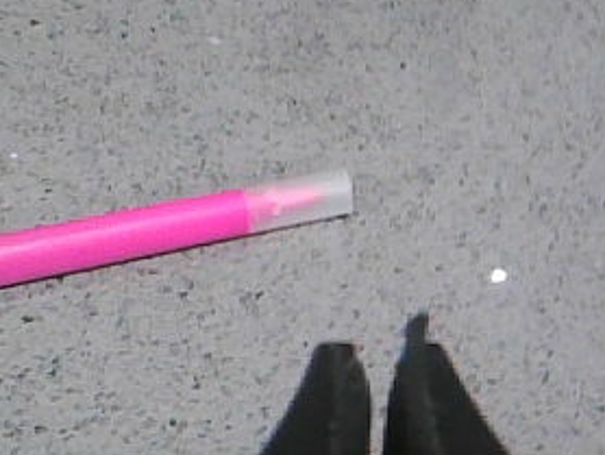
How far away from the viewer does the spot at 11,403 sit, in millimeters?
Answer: 312 mm.
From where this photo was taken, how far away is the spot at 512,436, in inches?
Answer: 12.6 in.
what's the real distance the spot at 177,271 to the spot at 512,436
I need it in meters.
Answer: 0.113 m.
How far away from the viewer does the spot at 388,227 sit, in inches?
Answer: 14.0 in.
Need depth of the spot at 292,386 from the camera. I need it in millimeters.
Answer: 323 mm.
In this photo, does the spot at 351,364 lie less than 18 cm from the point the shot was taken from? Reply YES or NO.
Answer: YES.
